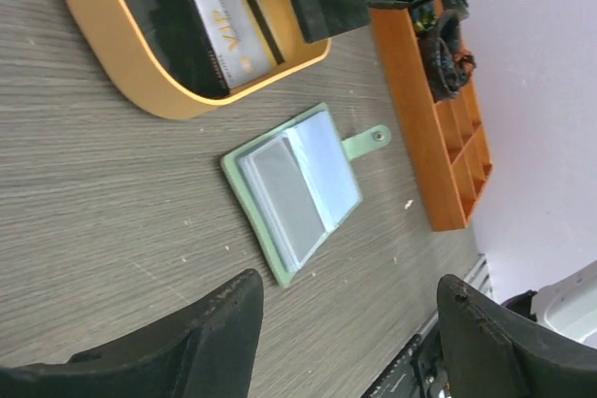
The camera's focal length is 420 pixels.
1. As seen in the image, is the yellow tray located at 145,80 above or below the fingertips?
Above.
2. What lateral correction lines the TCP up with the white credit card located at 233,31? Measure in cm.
8.3 centimetres left.
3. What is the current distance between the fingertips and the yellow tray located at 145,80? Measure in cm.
14.8 centimetres.
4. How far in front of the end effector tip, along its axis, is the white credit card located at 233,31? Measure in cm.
21.4 centimetres.
